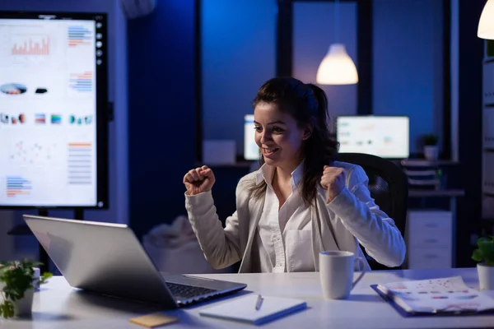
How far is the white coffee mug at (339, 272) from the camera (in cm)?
142.1
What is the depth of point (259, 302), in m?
1.337
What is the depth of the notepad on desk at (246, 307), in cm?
130.3
